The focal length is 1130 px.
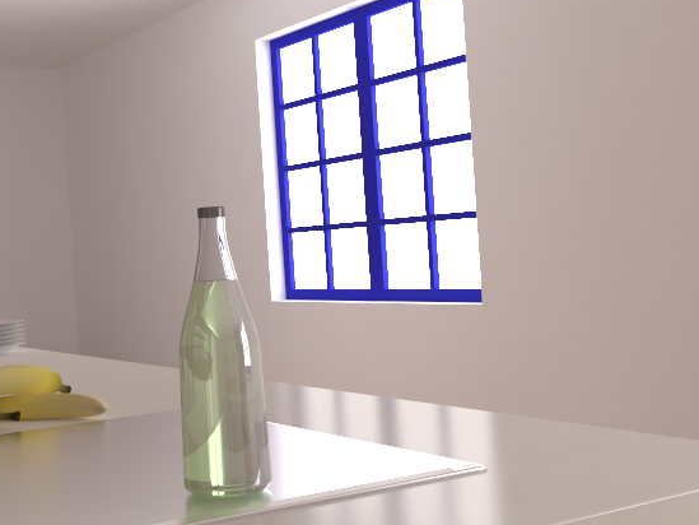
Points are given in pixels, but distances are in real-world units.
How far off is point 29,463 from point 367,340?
172 inches

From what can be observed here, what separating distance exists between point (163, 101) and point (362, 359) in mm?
2548

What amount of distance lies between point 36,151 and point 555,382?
5308 millimetres

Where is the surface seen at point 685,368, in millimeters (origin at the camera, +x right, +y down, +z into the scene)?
(1127, 356, 3928)

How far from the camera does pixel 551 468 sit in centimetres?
97

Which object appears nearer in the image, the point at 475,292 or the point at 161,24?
the point at 475,292

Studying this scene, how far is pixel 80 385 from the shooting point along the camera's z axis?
178cm

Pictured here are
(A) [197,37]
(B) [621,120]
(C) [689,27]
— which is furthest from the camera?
(A) [197,37]

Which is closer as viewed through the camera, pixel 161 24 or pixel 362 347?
pixel 362 347

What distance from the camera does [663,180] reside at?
3.94 meters

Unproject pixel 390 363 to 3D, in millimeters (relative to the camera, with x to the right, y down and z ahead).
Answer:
(186, 470, 5300)

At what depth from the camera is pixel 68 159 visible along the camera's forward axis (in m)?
8.58

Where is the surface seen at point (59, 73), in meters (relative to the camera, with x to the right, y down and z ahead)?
(-2.25, -1.47, 8.59)

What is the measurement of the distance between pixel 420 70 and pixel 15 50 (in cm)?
376

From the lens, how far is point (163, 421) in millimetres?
1315

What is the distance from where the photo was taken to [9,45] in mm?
7519

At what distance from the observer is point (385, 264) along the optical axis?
18.0 feet

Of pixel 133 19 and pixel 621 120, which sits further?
pixel 133 19

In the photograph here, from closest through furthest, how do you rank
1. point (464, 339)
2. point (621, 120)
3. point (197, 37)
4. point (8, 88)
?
point (621, 120)
point (464, 339)
point (197, 37)
point (8, 88)

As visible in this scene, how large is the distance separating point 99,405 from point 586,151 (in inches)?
124

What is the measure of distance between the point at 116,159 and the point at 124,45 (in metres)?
0.80

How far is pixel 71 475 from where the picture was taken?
1010 millimetres

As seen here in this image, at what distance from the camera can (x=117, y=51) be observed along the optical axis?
7677 mm
